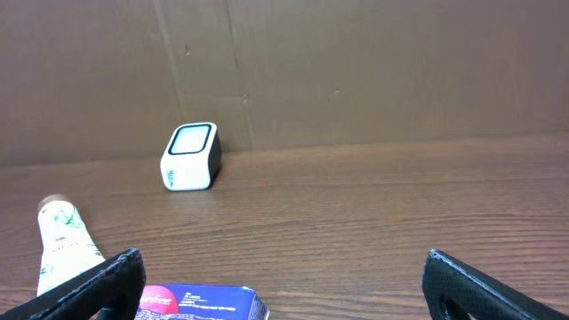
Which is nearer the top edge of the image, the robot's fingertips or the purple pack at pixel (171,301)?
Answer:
The robot's fingertips
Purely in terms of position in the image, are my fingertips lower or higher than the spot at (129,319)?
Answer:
Higher
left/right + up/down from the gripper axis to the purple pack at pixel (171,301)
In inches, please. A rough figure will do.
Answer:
Left by 4 in / down by 5 in
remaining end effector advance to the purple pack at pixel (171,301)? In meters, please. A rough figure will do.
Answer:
0.09 m
